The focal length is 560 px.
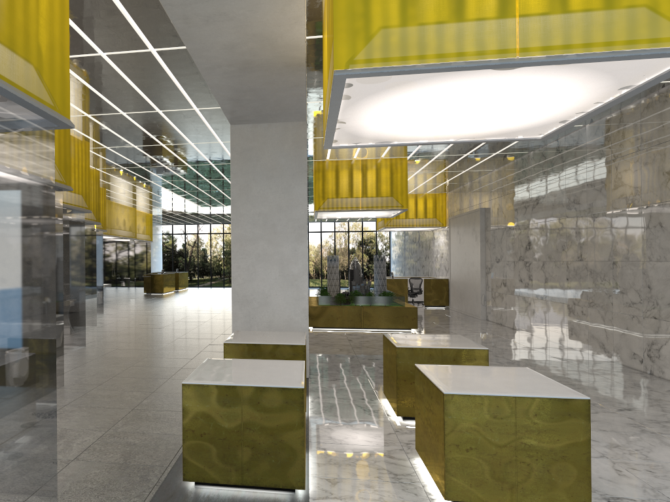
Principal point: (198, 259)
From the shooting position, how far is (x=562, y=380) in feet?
37.1

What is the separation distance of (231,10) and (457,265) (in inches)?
913

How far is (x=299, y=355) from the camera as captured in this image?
8.65 metres

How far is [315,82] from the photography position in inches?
426

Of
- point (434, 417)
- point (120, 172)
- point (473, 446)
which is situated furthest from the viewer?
point (120, 172)

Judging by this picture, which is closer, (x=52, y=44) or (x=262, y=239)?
(x=52, y=44)

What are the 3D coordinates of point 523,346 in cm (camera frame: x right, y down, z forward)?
(907, 245, 1566)

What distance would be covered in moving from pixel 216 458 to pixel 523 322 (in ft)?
55.0

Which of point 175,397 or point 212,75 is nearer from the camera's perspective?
point 212,75

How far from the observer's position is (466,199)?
83.3ft

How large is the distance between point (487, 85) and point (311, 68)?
4.97 metres

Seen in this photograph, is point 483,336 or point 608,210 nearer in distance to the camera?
point 608,210

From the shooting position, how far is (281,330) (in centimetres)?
1175

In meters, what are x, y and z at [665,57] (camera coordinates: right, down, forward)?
(3.89, -1.69, 4.65)

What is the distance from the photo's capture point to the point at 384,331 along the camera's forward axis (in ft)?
62.7

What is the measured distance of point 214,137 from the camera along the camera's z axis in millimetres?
15587

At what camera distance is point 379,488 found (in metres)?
5.97

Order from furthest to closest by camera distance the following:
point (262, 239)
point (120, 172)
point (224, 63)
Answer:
point (120, 172) > point (262, 239) > point (224, 63)

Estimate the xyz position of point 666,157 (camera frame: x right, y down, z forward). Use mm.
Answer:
(9387, -2043, 11213)

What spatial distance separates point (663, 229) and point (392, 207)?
8.16 metres

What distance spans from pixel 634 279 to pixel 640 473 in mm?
7802

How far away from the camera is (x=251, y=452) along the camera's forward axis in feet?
19.1

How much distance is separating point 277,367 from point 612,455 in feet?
14.2
